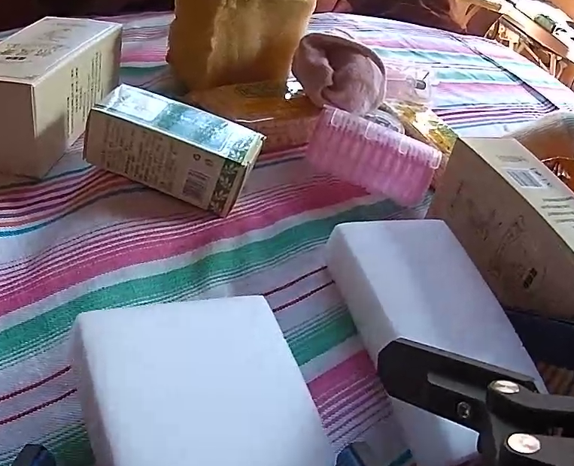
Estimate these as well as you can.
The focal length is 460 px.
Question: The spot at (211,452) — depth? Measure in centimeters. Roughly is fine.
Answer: 10 cm

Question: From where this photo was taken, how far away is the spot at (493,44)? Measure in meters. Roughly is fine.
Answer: 0.66 m

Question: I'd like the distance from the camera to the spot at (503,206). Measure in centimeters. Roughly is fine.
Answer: 19 cm

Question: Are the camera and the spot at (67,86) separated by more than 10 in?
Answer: no

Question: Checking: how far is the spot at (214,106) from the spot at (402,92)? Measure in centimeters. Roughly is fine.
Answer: 15 cm

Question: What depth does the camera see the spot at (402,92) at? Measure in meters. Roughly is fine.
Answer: 0.32 m

